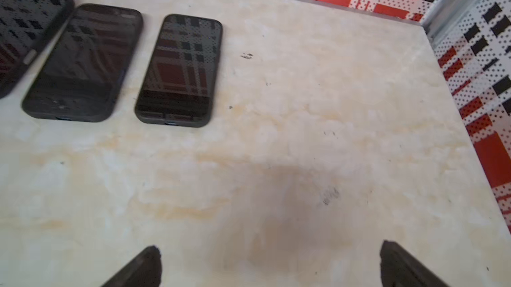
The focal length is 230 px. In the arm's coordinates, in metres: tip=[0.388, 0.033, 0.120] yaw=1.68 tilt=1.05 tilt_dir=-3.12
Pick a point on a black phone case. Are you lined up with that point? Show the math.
Black phone case: at (153, 120)
Going straight down, the gripper lands at: (247, 277)
Error right in the image ≈ -0.101 m
Error up in the image ≈ 0.125 m
Image right, in the arm's axes = (cos(yaw), sin(yaw)) = (cos(1.68), sin(1.68)) = (-0.109, 0.994)
Image up, in the arm's axes = (-sin(yaw), cos(yaw)) = (-0.994, -0.109)
Move = error right × image right + error up × image up = -0.101 × (-0.109, 0.994) + 0.125 × (-0.994, -0.109) = (-0.113, -0.114) m
Target = tip + move = (0.388, 0.033) + (-0.113, -0.114) = (0.275, -0.081) m
Distance to move = √((-0.113)² + (-0.114)²) = 0.161 m
Lined up (within 0.02 m)? 0.161 ≥ 0.02, so no
